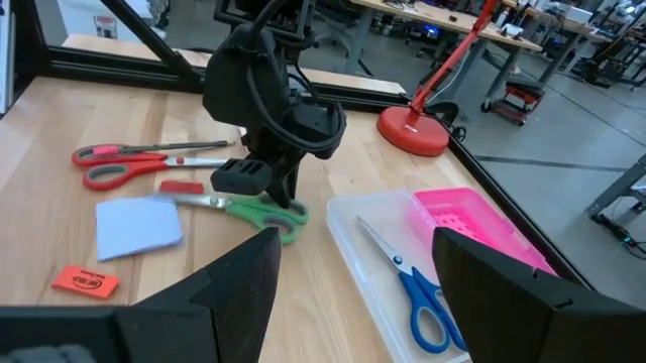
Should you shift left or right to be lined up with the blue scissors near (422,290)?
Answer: Right.
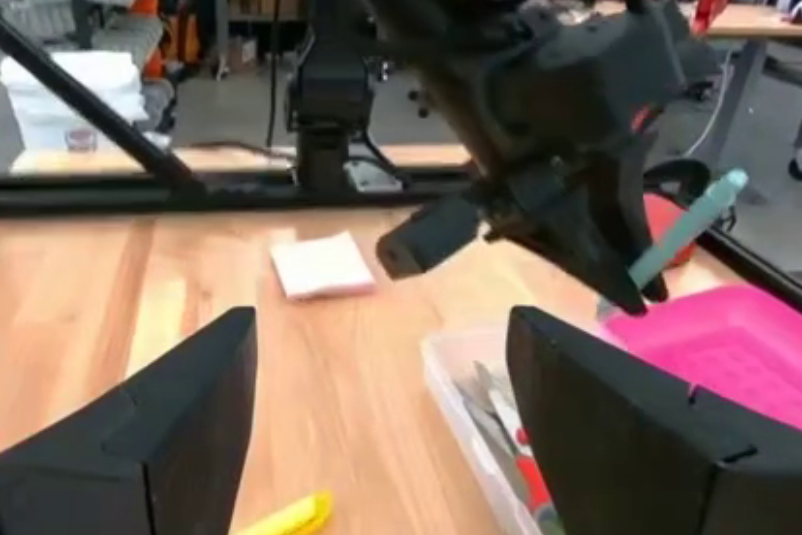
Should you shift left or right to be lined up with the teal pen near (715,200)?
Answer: Right.
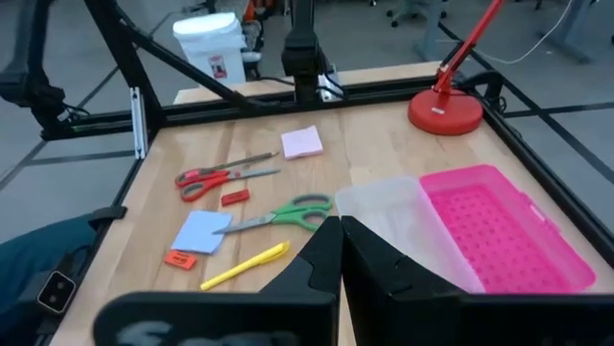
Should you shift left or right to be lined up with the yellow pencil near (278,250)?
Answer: Left.
